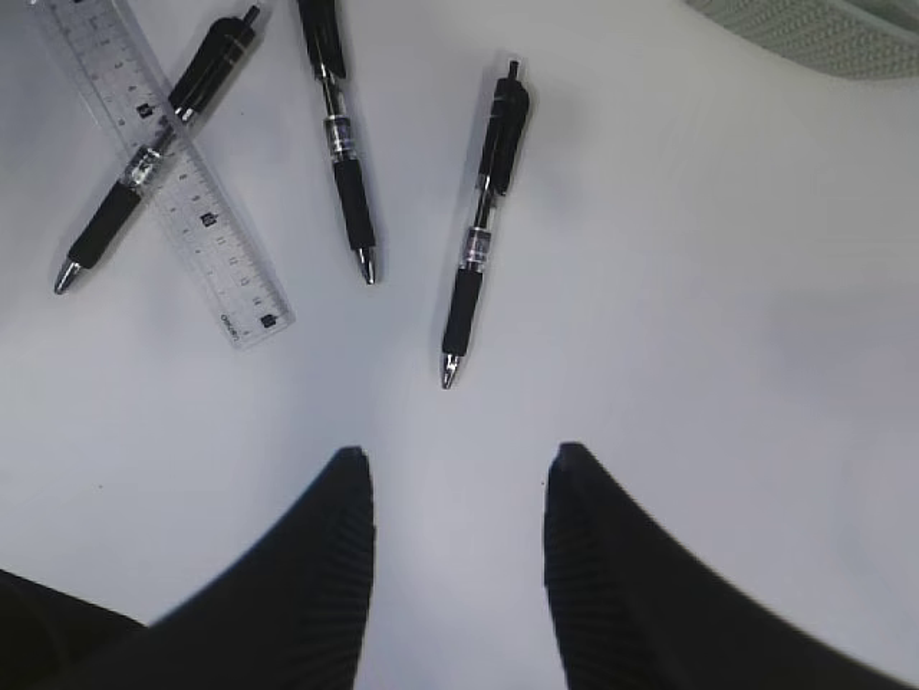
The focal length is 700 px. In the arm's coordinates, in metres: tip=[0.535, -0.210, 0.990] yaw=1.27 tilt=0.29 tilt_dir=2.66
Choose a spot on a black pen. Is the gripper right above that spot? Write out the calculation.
Black pen: pixel (511, 99)
Where the gripper would land: (423, 311)
Error right in the picture ≈ 0.038 m
Error up in the picture ≈ 0.093 m
Picture right, in the arm's axes = (cos(yaw), sin(yaw)) = (cos(1.27), sin(1.27)) = (0.296, 0.955)
Picture up, in the arm's axes = (-sin(yaw), cos(yaw)) = (-0.955, 0.296)
Move = error right · picture right + error up · picture up = 0.038 · (0.296, 0.955) + 0.093 · (-0.955, 0.296) = (-0.078, 0.064) m
Target = tip + move = (0.535, -0.210) + (-0.078, 0.064) = (0.457, -0.146) m
Distance to move = √((-0.078)² + 0.064²) = 0.101 m
Lined up (within 0.02 m)? 0.101 ≥ 0.02, so no
